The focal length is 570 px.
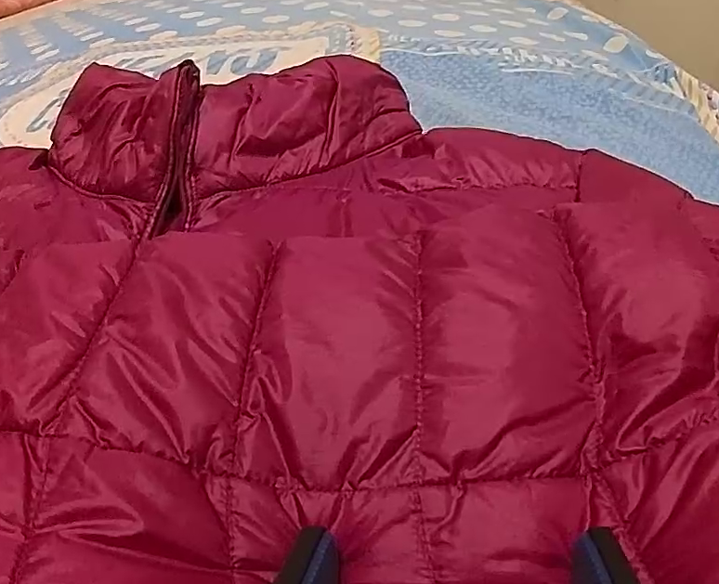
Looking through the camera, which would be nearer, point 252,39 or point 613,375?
point 613,375

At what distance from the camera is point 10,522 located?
10.6 centimetres

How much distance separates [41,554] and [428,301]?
11.9 cm

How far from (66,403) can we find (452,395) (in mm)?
99

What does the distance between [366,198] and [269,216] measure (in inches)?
1.48

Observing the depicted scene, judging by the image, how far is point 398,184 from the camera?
0.23 metres

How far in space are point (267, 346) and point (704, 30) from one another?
2047 millimetres

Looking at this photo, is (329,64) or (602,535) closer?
(602,535)

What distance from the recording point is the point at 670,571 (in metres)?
0.10

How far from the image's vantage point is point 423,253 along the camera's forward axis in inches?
6.93

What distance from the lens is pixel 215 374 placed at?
0.14 meters

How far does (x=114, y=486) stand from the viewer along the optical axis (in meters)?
0.12

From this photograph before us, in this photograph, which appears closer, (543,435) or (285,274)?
(543,435)

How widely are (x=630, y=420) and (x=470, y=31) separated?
515 mm

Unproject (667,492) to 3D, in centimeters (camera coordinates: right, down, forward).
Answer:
(6.8, 4.3, 10.7)

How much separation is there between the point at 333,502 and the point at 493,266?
0.09 metres

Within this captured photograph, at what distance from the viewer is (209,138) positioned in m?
0.23

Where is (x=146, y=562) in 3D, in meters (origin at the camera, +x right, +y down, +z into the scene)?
(-0.047, 0.054, 0.104)

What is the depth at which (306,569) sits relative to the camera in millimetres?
91

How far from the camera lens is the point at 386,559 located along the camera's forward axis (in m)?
0.11

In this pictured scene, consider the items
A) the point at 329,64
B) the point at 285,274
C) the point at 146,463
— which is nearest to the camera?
the point at 146,463

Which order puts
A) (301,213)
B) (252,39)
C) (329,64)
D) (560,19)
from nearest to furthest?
(301,213)
(329,64)
(252,39)
(560,19)

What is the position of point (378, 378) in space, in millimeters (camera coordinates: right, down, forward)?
(5, 21, 140)
